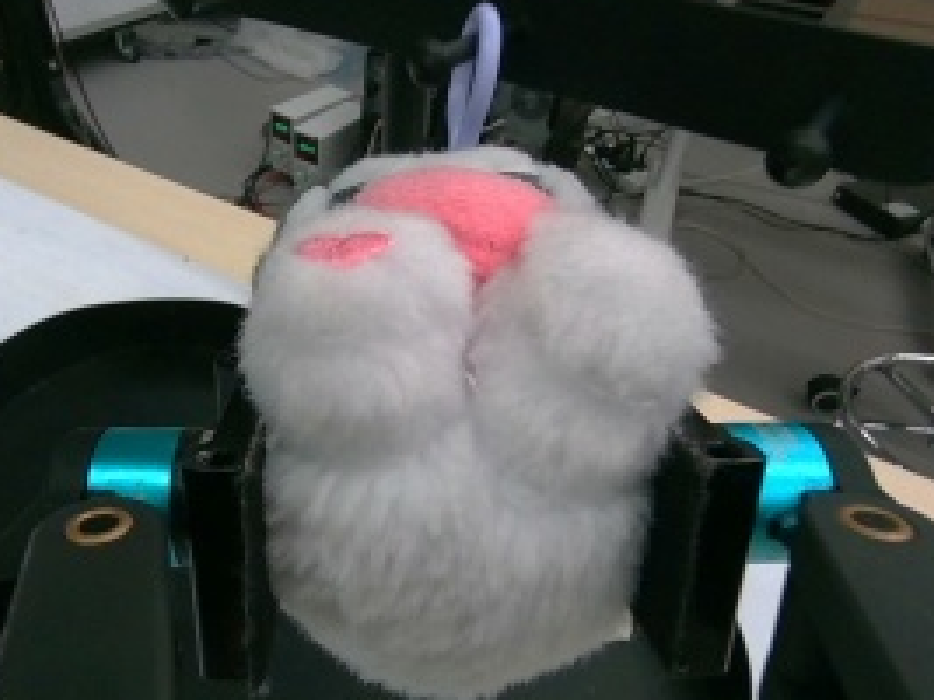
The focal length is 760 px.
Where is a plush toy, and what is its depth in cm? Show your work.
Location: (477, 344)
Endpoints: (242, 355), (646, 481)
Size in the image = sqrt((646 - 242)**2 + (481 - 355)**2) = 423 px
Real size ~ 4.6 cm
Depth = focal length * real size / size in the image = 760 * 4.6 / 423 = 8.3 cm
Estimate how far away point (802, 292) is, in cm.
160.5
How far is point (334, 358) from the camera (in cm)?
7.7
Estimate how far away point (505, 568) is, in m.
0.080
